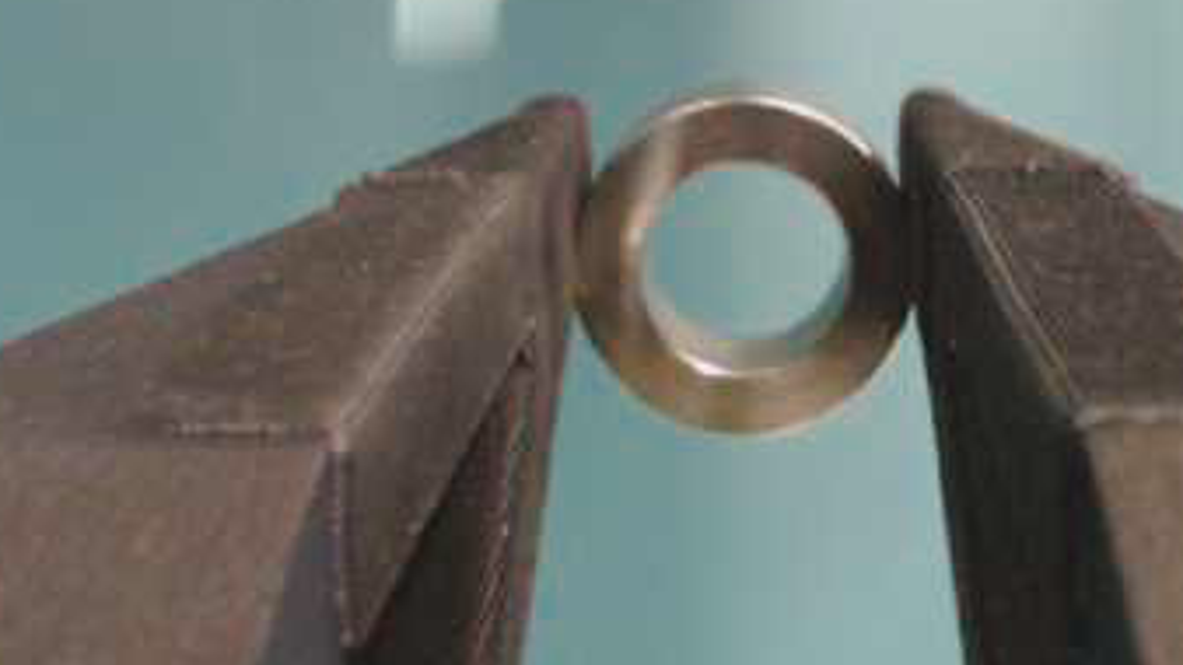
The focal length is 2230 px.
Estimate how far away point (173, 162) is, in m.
0.25
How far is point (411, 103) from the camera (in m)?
0.26
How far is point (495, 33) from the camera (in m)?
0.26
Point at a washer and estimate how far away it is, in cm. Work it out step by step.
Location: (743, 393)
Edges: (742, 96), (742, 432)
Apparent span = 432 − 96 = 336 px
Actual span ≈ 2.4 cm
Distance = focal length × actual span / apparent span = 2230 × 2.4 / 336 = 15.9 cm
